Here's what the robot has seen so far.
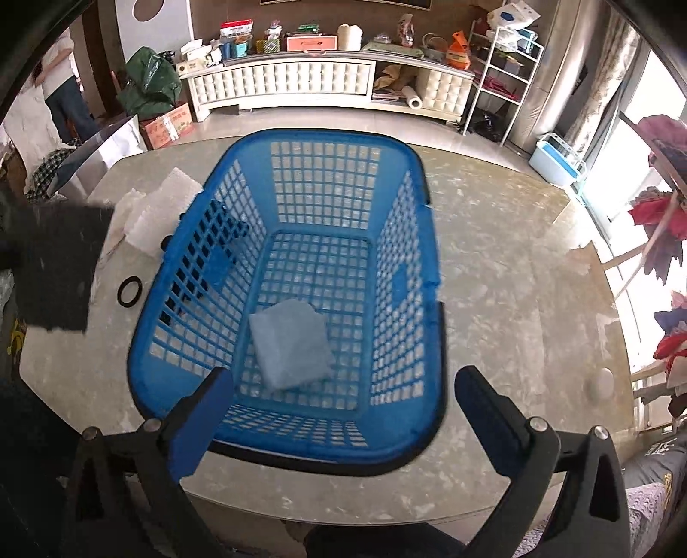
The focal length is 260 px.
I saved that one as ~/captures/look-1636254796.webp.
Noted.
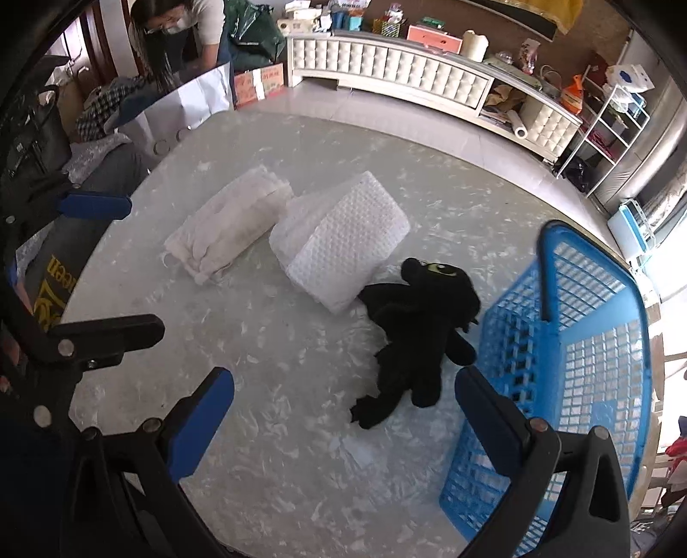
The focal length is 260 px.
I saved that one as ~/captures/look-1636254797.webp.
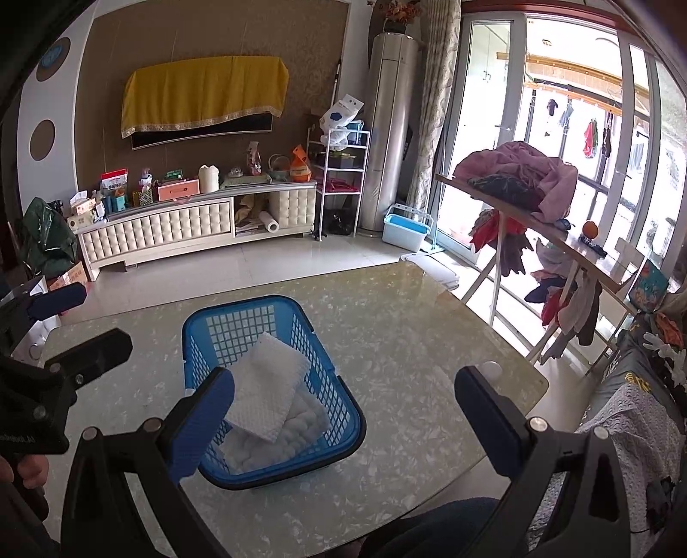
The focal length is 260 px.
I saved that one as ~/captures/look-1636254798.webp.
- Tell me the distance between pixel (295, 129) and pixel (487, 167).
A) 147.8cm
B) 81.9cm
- A) 147.8cm
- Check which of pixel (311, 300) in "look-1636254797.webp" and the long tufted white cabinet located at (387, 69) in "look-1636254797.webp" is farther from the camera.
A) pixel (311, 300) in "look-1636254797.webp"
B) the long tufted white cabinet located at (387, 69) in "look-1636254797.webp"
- B) the long tufted white cabinet located at (387, 69) in "look-1636254797.webp"
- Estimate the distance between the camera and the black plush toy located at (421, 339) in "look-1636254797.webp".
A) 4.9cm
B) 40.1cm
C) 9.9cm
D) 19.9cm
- D) 19.9cm
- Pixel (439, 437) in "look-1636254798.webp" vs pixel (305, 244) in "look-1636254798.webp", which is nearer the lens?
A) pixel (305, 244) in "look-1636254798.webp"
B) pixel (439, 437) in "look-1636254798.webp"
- B) pixel (439, 437) in "look-1636254798.webp"
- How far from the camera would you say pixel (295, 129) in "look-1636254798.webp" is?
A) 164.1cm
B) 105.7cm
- A) 164.1cm
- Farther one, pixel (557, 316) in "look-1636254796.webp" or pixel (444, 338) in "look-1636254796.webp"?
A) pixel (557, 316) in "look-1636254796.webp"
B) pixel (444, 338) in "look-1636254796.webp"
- A) pixel (557, 316) in "look-1636254796.webp"
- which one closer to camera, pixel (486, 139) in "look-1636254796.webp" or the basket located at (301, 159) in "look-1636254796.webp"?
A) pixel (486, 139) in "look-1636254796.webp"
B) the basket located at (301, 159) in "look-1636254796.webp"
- B) the basket located at (301, 159) in "look-1636254796.webp"
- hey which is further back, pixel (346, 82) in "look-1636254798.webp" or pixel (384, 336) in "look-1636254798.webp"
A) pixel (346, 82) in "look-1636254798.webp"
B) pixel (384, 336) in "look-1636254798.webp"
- A) pixel (346, 82) in "look-1636254798.webp"
